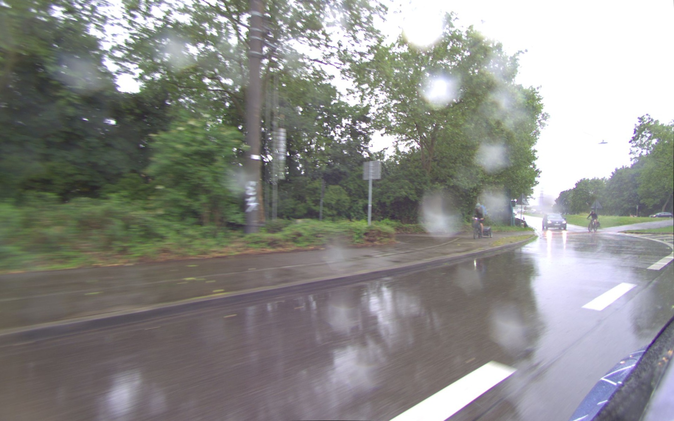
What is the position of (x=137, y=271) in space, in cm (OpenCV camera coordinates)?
(-397, 126, 710)

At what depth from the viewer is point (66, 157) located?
15.0 m

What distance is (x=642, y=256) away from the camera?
1143 cm

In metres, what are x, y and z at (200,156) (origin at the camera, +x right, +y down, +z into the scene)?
(-3.83, -1.40, 10.08)

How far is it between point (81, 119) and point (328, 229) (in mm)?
14996

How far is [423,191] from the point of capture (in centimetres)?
2297

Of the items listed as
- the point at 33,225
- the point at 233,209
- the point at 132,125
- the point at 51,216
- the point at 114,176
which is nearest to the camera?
the point at 33,225

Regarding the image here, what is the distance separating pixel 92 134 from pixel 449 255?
698 inches

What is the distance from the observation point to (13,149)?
566 inches

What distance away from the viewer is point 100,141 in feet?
58.9

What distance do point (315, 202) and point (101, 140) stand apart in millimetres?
11591

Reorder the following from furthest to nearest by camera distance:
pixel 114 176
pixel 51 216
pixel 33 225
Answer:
pixel 114 176, pixel 51 216, pixel 33 225

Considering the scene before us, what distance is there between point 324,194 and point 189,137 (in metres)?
10.6

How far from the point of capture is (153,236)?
929 cm

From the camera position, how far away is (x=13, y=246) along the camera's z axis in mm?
6743

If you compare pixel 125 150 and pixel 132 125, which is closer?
pixel 125 150

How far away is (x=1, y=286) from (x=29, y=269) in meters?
0.66

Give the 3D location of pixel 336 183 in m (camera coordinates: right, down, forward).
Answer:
(0.27, -1.46, 23.26)

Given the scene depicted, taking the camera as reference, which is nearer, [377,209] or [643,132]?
[377,209]

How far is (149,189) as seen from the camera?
15.4 meters

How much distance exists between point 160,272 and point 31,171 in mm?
8439

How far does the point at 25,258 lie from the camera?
7158mm
